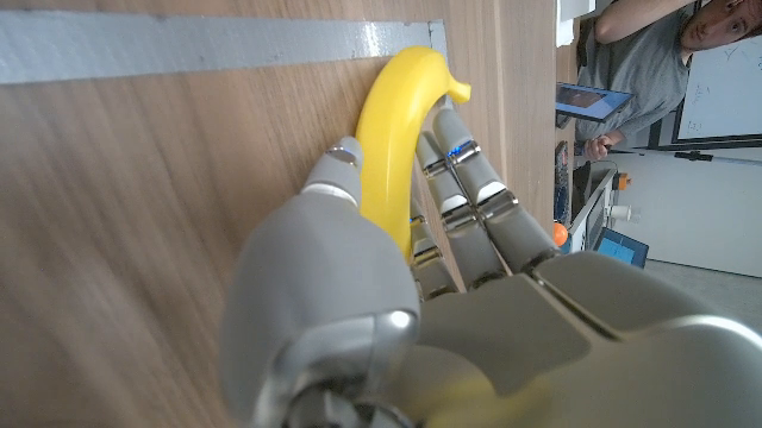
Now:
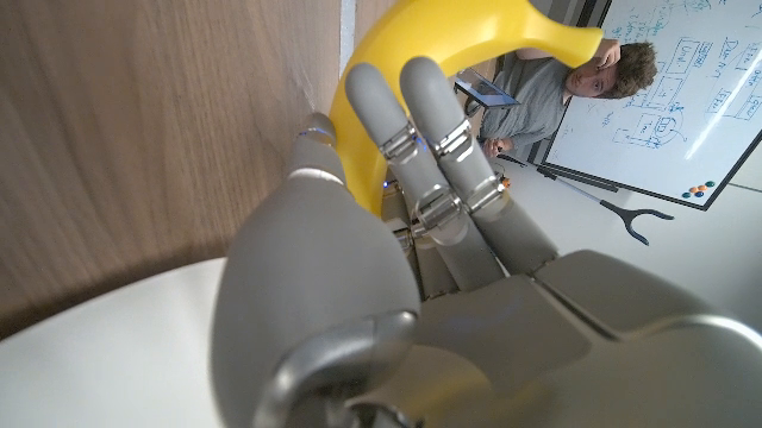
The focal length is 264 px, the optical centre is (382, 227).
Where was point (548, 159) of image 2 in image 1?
[681, 135]
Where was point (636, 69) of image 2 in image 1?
out of view
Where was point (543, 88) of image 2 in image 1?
[647, 60]
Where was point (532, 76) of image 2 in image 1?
[628, 54]
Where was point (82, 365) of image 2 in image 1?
out of view
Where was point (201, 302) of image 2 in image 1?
out of view
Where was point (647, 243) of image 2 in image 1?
out of view
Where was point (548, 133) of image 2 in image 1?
[672, 106]
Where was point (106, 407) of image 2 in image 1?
out of view
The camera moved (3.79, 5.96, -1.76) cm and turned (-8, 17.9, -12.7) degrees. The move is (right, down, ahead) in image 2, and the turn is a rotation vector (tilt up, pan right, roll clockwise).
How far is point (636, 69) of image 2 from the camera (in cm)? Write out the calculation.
In image 1: out of view, so can't triangulate
Depth ≈ 105.2 cm
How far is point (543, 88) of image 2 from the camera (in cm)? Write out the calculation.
In image 1: (647, 60)
Lens distortion: small, but non-square pixels can throw off triangulation
Depth ≈ 127.1 cm
